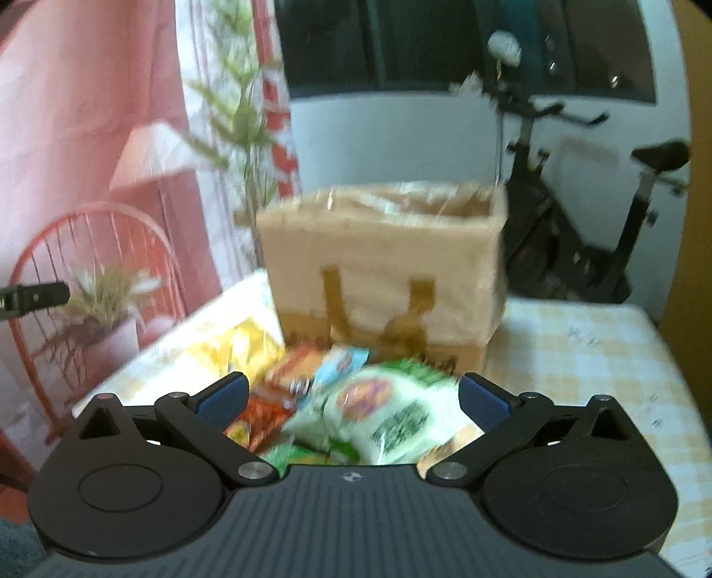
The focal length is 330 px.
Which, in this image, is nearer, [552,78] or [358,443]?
[358,443]

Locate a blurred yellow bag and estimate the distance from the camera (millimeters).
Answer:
[235, 344], 440 millimeters

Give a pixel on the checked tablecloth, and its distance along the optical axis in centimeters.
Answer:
(578, 355), 40.7 centimeters

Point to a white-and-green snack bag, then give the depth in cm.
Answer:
(391, 415), 24.8 cm

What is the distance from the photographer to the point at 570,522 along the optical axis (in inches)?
1.38

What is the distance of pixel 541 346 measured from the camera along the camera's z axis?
44.7 centimetres

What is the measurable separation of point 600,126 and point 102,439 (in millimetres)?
1631

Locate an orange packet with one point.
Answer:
(260, 418)

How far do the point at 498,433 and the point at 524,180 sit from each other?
1454 millimetres

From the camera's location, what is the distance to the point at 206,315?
67.6 cm

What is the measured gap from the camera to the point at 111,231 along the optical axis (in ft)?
1.679

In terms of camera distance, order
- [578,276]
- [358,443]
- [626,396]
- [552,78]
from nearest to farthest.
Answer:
[358,443] < [626,396] < [578,276] < [552,78]

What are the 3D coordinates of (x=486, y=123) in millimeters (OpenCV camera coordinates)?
(716, -915, 1504)

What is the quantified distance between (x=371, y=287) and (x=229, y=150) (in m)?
0.622

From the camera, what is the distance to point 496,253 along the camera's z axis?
300 millimetres

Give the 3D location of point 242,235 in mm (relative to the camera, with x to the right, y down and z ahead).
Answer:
(-296, -158, 850)

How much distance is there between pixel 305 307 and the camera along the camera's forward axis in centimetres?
44.0

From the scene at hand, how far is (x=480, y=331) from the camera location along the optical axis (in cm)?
33.1

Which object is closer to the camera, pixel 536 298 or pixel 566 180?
pixel 566 180

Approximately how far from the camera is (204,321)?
0.649 meters

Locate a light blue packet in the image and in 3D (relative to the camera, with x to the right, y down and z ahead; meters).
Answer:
(340,367), at (-0.015, 0.088, 0.393)

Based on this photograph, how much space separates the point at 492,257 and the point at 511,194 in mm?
1235

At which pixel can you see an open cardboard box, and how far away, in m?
(382,257), 0.346 m
